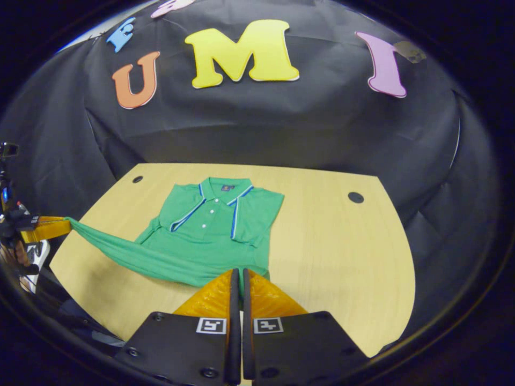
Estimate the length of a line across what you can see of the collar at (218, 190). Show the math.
True size ≈ 16.2 cm
Edge pixels: (199, 190), (248, 192)
Size in pixels = √((248 − 199)² + (192 − 190)²) = 49 px
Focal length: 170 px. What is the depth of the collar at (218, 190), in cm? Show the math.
Depth = focal length × true size / size in pixels = 170 × 16.2 / 49 = 56.2 cm
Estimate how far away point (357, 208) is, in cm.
41.9
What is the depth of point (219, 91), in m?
0.465
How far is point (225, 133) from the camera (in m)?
0.578
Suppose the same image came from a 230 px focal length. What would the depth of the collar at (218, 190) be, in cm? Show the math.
Depth = focal length × true size / size in pixels = 230 × 16.2 / 49 = 76.0 cm
